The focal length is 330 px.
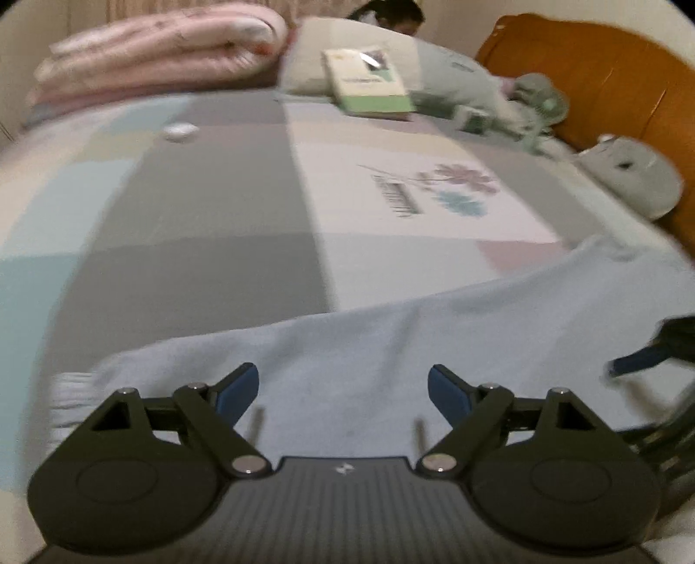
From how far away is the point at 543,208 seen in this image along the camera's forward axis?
0.461m

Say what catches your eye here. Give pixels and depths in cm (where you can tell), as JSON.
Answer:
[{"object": "green book", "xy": [369, 83], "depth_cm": 65.7}, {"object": "pale blue fuzzy garment", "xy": [369, 347], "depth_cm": 21.3}, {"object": "folded pink quilt", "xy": [165, 48], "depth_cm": 59.3}, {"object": "grey plush", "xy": [630, 169]}, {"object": "orange headboard", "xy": [608, 87]}, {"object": "patchwork cover", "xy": [217, 195], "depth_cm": 33.1}]

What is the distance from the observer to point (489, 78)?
0.765 metres

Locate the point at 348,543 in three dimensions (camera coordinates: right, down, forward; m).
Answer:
(0.001, 0.041, 0.041)

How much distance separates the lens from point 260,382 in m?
0.184

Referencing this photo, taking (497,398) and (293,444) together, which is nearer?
(497,398)

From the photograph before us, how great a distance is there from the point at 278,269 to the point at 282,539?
0.233 meters

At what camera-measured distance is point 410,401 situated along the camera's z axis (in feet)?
0.624

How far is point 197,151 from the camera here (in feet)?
1.363

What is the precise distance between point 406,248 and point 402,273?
1.60 inches

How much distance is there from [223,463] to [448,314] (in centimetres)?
21.4

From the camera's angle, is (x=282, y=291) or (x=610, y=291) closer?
(x=282, y=291)

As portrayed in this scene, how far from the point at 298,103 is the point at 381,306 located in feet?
2.089

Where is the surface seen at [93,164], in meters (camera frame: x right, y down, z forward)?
(-0.403, -0.206, 0.372)

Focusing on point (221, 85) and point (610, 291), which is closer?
point (610, 291)

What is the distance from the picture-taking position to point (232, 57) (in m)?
0.673

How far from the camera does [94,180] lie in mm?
337

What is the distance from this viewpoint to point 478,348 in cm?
22.7
